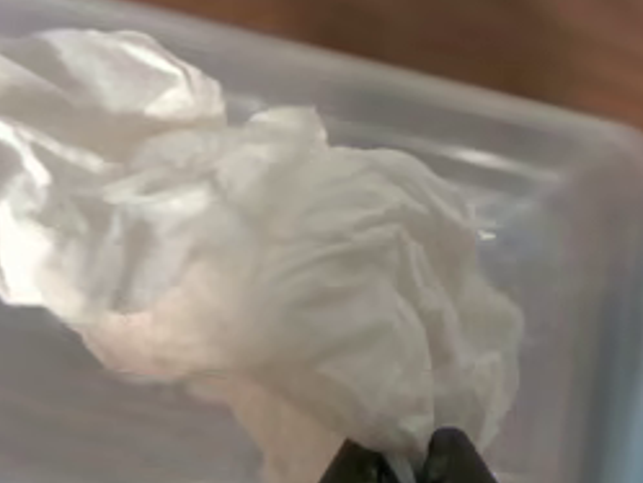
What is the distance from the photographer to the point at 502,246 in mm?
298

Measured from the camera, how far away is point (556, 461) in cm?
28.4

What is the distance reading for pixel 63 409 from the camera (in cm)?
28.2

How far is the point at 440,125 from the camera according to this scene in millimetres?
309

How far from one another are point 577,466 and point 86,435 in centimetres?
16.2

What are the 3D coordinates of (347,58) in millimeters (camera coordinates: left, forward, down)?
(-10, 314, -69)

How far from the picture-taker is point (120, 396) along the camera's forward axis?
0.929 feet

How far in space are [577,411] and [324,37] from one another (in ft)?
0.538

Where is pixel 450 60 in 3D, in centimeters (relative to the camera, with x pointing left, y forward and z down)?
(-5.0, 31.5, -6.9)

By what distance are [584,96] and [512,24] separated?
40 mm

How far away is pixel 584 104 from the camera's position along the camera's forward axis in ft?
1.028

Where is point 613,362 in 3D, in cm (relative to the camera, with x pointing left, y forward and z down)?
(-10.3, 29.2, 4.3)

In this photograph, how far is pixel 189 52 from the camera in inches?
12.27

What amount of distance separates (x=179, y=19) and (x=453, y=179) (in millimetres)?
118

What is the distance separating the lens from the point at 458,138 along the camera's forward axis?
12.12 inches

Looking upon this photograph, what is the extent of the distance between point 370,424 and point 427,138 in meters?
0.223

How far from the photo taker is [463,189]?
303mm
